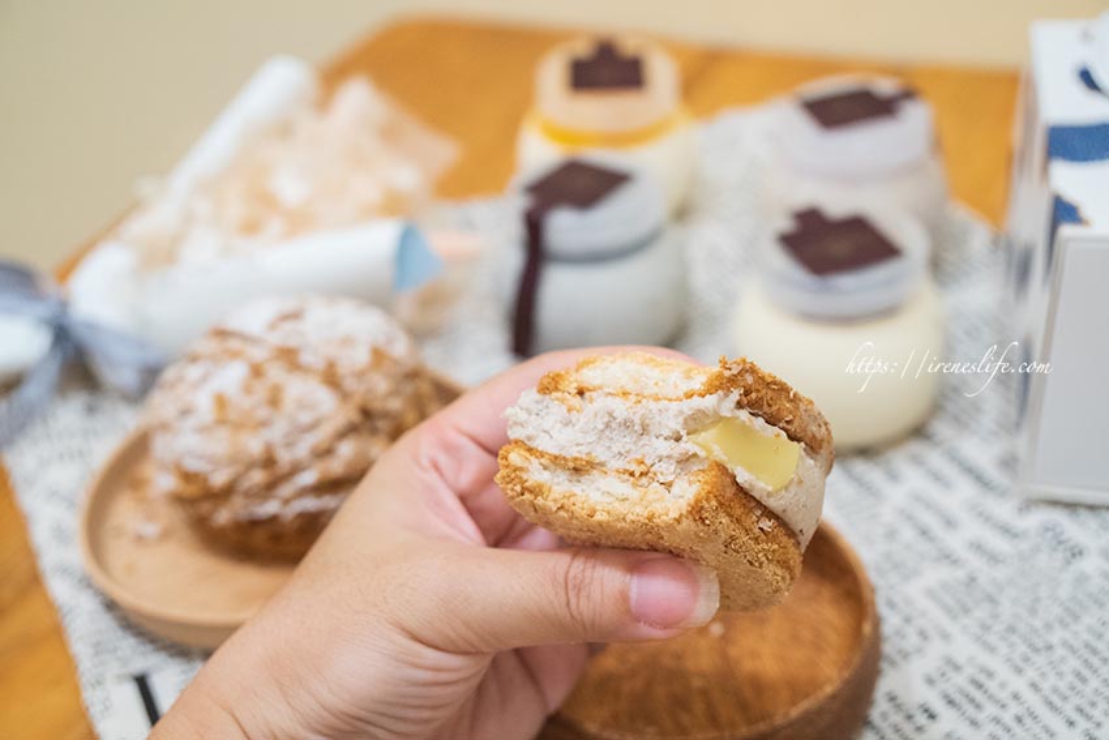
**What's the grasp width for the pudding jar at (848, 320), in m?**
0.065

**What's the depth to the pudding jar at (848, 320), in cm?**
52.7

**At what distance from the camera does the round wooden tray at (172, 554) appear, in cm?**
51.8

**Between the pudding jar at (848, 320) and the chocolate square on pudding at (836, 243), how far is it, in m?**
0.025

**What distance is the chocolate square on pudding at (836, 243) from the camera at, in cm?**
53.2

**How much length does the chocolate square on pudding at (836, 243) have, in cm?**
3.9

